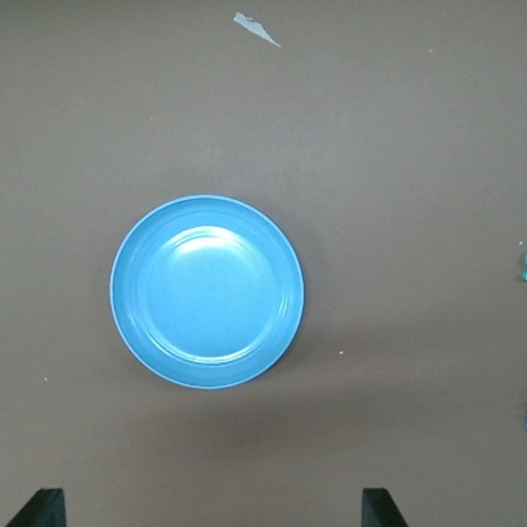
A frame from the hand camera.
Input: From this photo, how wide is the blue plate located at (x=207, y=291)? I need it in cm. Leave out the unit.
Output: 20
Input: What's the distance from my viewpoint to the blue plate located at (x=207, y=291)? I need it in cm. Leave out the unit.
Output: 53
